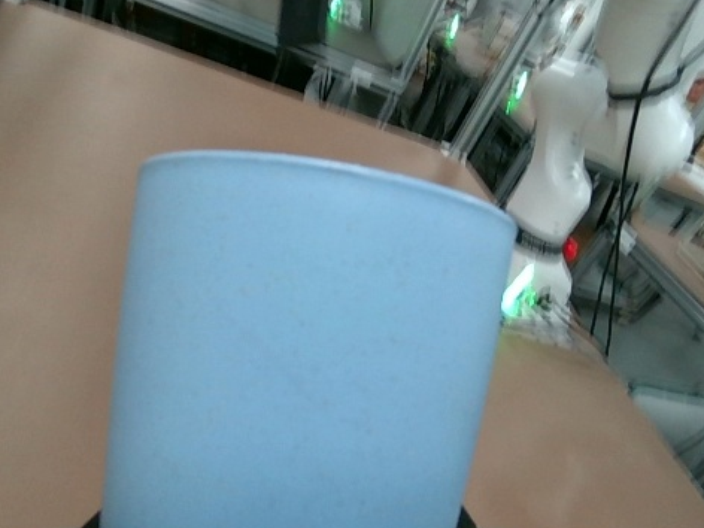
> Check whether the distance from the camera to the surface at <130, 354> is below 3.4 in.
No.
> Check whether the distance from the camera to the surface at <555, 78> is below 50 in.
Yes.
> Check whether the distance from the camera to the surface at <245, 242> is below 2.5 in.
No.
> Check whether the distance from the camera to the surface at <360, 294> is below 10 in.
Yes.
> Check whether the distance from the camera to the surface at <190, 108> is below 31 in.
No.
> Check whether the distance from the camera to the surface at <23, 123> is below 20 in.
No.
